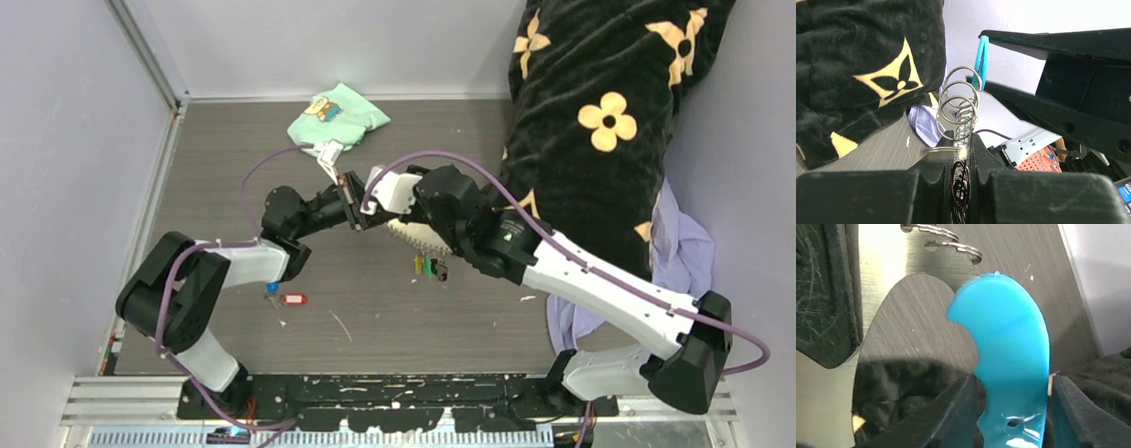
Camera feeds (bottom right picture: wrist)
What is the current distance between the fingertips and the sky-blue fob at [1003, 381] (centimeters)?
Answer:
It measures 1.1cm.
